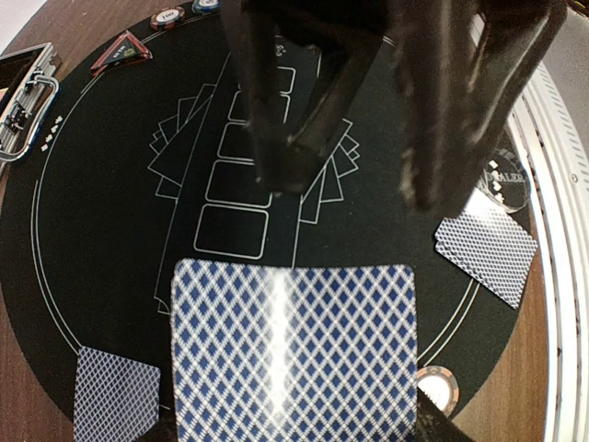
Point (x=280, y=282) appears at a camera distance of 69 mm.
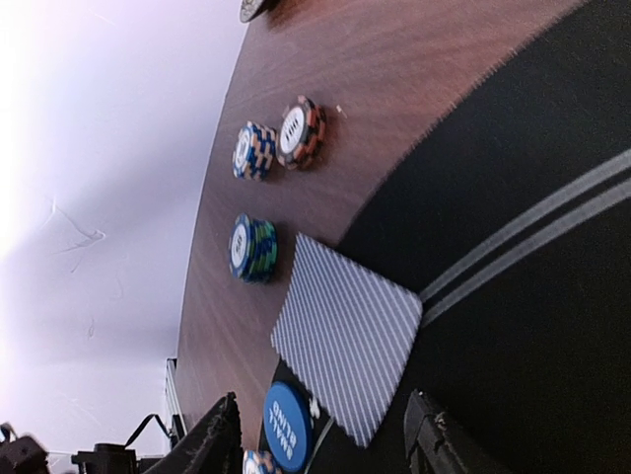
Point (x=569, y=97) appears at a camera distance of 65 mm.
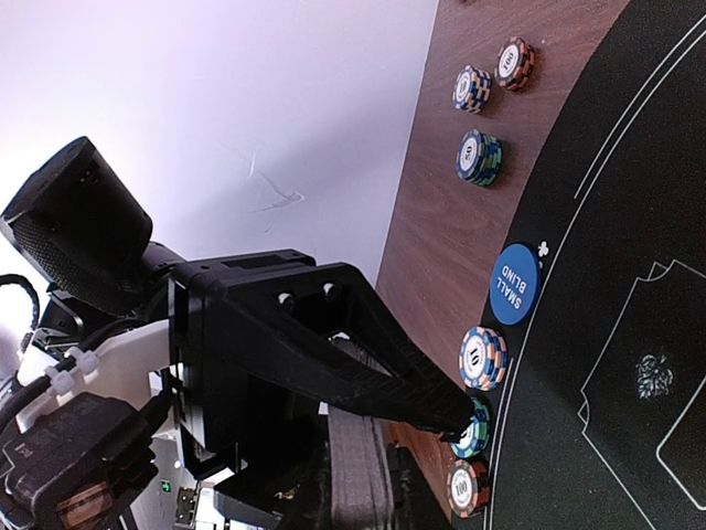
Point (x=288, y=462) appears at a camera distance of 144 mm.
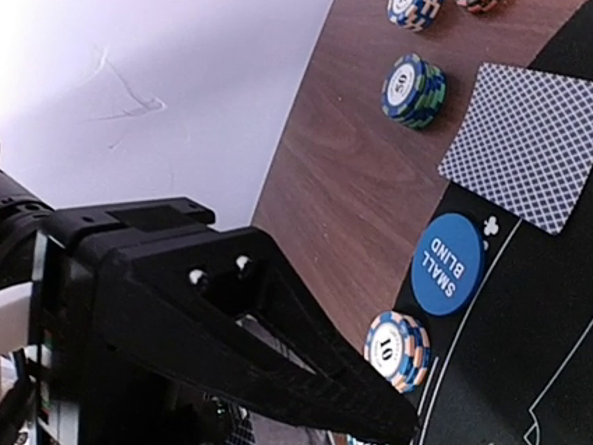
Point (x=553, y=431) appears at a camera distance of 142 mm.
